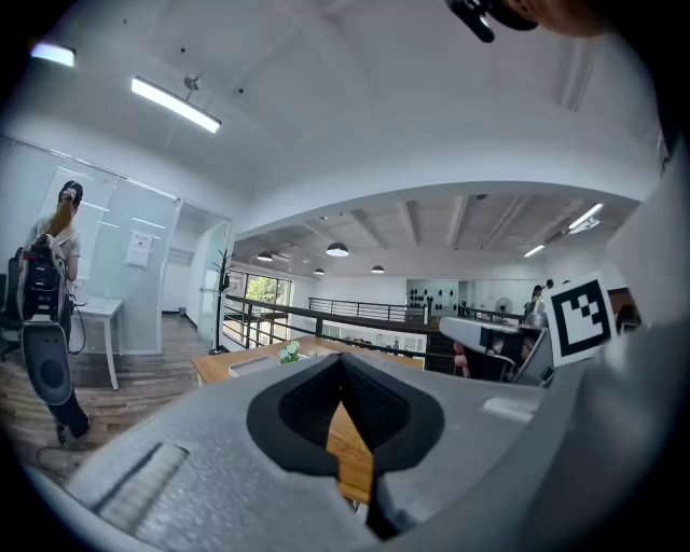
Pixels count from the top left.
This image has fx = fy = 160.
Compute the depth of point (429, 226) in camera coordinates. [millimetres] 5216 mm.
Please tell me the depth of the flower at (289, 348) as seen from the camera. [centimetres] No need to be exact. Roughly 62 cm.
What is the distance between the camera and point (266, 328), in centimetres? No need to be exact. Approximately 719 cm.
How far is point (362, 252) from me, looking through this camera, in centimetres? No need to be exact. 793 cm from the camera.
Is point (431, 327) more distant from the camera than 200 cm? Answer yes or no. No.
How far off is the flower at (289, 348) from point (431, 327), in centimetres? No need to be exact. That's roughly 110 cm.
